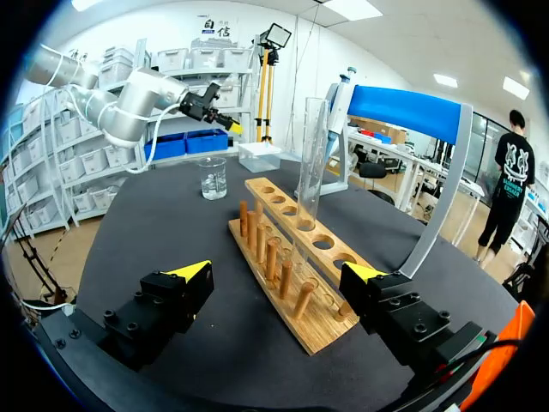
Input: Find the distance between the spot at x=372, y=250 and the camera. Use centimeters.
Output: 27.1 centimeters
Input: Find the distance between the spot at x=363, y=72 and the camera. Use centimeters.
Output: 270.9 centimeters
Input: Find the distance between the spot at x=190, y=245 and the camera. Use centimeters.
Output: 26.1 centimeters
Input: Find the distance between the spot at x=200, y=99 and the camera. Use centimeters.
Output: 39.0 centimeters
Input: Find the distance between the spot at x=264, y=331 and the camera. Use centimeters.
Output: 15.5 centimeters
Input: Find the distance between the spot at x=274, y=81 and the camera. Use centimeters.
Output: 211.4 centimeters
